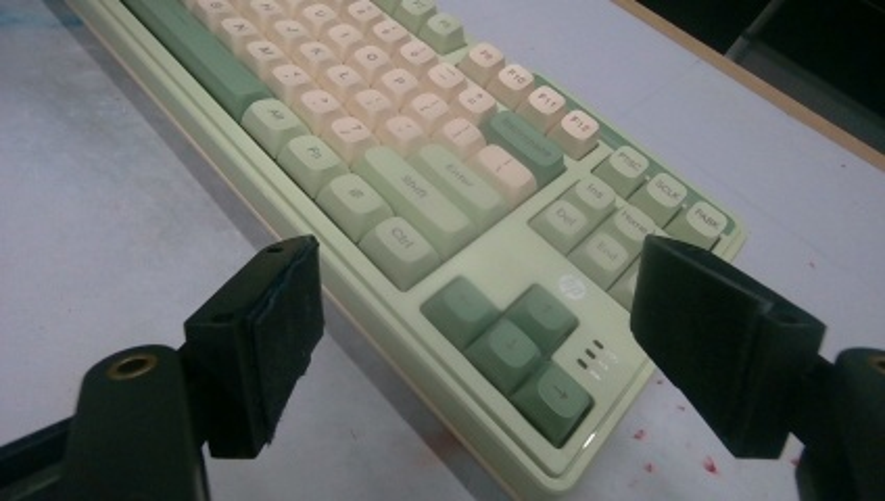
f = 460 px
Input: Does the Ctrl key at (395,245) have a width larger than 40mm? Return a boolean.
Output: false
Input: If I'm looking through this camera, how far away is the Ctrl key at (395,245)?
Output: approx. 147mm
Input: Tell me the distance from the viewpoint to the long green spacebar.
Output: approx. 180mm
